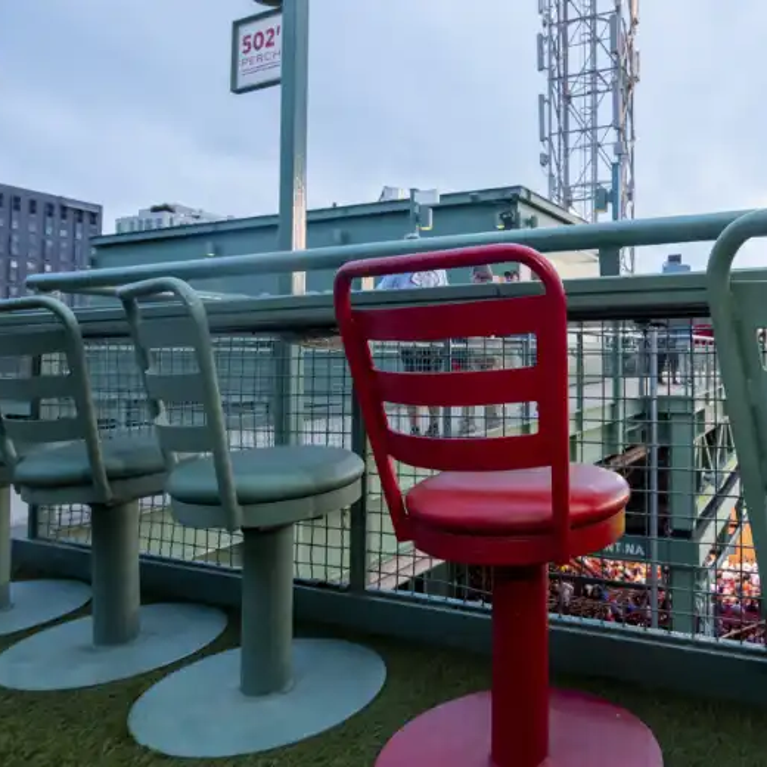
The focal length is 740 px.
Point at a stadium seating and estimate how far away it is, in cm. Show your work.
Pixel: (81, 477)
Edge pixels: (16, 300), (129, 674)
Apparent size = sqrt((129 - 16)^2 + (674 - 300)^2) = 391 px
True size ≈ 102.1 cm
Depth = focal length * true size / apparent size = 740 * 102.1 / 391 = 193.2 cm
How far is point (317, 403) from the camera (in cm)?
237.3
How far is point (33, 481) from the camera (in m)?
1.799
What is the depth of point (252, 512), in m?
1.523
